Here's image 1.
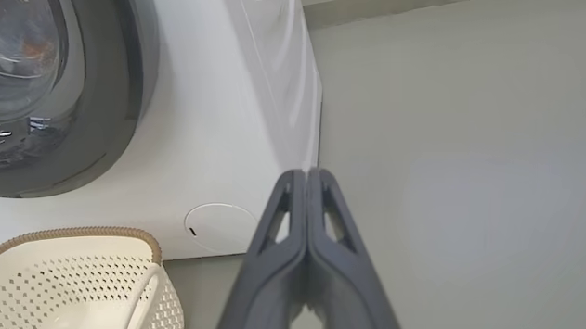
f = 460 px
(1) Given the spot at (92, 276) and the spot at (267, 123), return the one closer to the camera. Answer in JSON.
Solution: {"value": "spot at (267, 123)"}
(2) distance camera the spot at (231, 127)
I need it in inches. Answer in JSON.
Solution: {"value_in": 18.6}
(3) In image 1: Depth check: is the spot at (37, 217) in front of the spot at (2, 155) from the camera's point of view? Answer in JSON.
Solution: {"value": false}
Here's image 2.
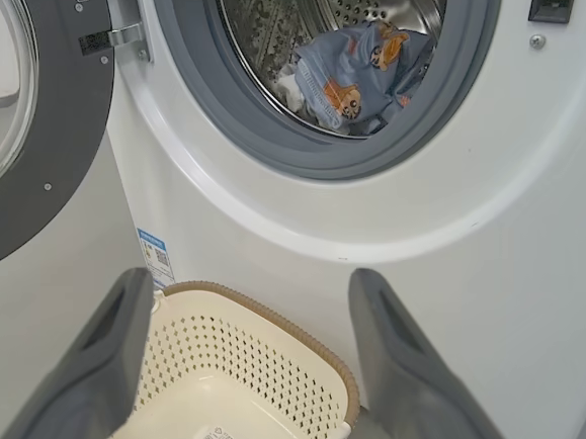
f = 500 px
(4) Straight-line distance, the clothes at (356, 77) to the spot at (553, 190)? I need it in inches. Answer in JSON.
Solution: {"value_in": 9.3}
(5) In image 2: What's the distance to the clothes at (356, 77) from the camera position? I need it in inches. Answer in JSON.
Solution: {"value_in": 19.3}
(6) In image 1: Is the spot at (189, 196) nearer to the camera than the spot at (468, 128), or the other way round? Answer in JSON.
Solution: {"value": "spot at (189, 196)"}
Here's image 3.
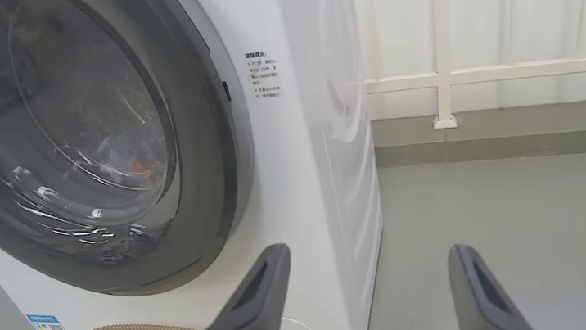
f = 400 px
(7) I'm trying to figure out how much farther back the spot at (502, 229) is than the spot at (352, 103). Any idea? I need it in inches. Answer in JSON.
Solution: {"value_in": 7.3}
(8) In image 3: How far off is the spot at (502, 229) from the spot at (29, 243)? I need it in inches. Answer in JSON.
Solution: {"value_in": 31.3}
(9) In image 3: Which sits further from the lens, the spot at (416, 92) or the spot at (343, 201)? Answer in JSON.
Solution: {"value": "spot at (416, 92)"}
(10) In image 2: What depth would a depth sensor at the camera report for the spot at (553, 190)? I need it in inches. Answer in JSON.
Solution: {"value_in": 12.3}
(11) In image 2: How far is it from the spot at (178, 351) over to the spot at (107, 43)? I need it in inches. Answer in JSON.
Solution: {"value_in": 14.4}
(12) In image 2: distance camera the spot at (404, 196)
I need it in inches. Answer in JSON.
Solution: {"value_in": 15.9}
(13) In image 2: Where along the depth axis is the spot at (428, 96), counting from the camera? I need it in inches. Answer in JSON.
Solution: {"value_in": 13.7}
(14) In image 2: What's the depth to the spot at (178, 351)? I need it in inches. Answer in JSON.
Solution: {"value_in": 23.7}
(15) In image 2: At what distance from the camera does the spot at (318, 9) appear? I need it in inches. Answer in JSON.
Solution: {"value_in": 24.8}
